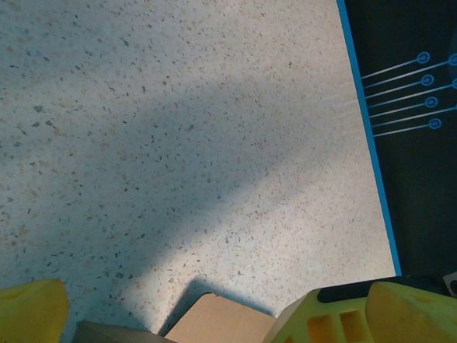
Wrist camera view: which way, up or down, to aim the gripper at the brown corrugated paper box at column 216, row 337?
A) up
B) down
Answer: B
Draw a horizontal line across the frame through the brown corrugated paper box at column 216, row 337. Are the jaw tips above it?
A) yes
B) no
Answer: A
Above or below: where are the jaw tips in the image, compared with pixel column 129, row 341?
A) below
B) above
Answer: B
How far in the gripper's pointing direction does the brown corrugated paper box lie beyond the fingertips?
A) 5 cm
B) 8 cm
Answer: B
